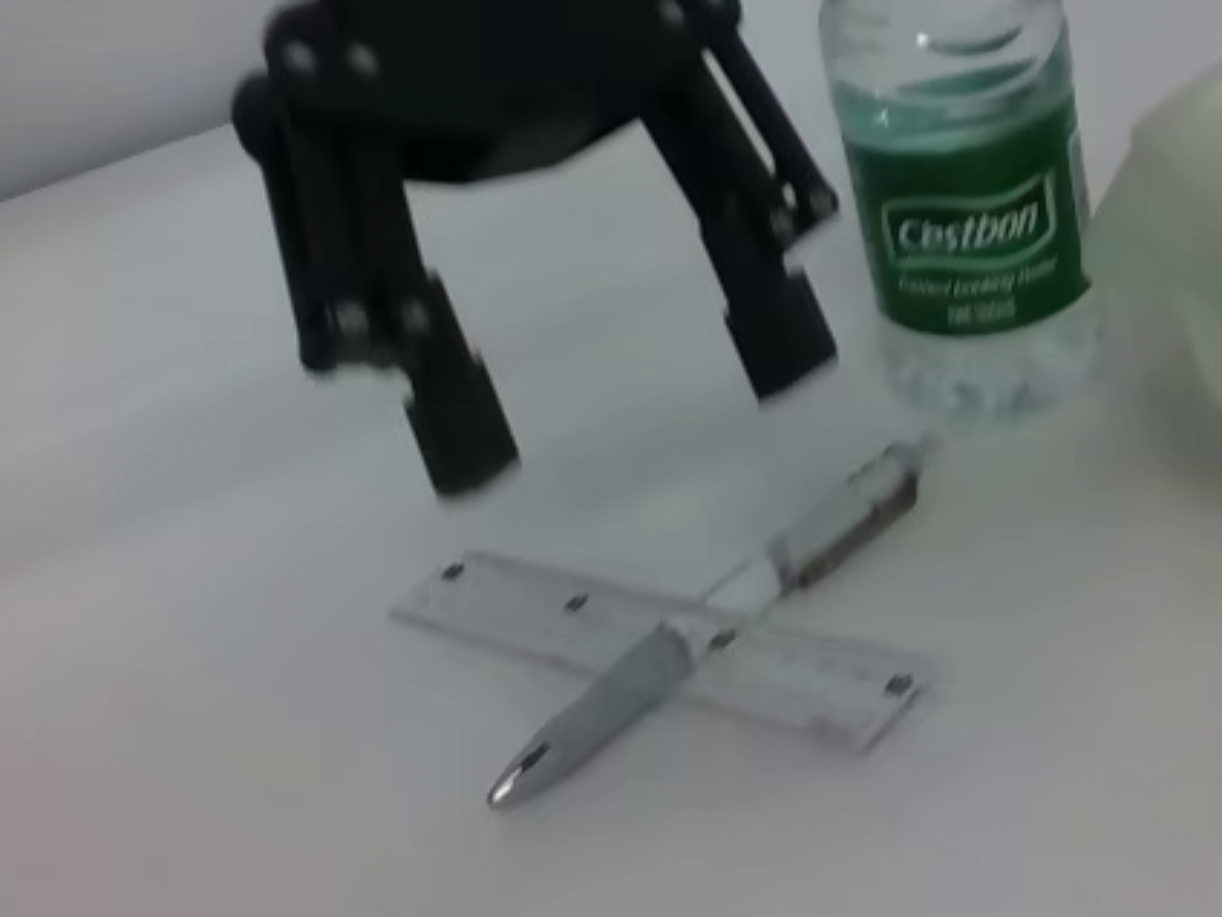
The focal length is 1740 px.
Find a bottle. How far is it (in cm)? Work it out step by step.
Position in the image: (949, 111)
Edge pixels: (825, 79), (1066, 34)
Size in the image = √((1066 − 825)² + (79 − 34)²) = 245 px
Actual size ≈ 5.8 cm
Depth = focal length × actual size ÷ size in the image = 1740 × 5.8 ÷ 245 = 41.2 cm
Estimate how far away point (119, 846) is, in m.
0.397
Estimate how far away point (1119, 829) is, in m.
0.334
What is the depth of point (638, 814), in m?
0.366
